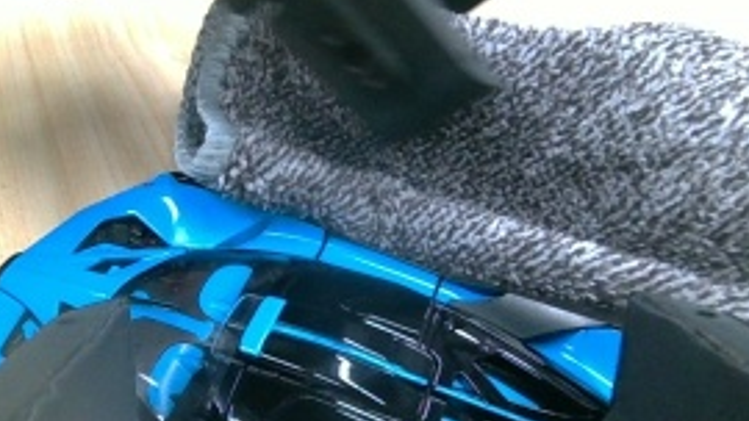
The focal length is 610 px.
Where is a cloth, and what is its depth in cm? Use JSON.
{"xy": [653, 170], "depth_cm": 10.1}
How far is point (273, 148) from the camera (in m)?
0.115
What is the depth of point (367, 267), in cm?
10.5
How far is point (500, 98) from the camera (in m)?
0.105
